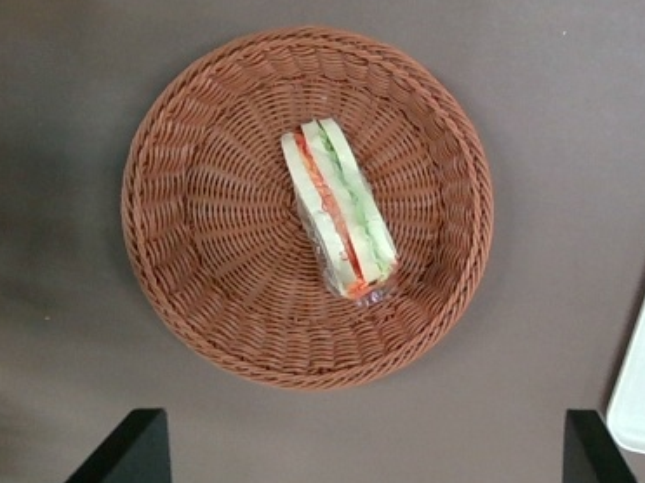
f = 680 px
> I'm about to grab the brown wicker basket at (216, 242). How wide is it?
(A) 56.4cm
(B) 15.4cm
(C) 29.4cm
C
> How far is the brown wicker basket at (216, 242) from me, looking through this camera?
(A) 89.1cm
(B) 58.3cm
B
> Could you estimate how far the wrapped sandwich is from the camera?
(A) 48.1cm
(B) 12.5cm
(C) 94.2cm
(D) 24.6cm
A
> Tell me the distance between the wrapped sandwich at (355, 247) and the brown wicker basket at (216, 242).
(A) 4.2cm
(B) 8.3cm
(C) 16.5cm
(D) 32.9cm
C
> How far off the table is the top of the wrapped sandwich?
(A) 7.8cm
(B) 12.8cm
B
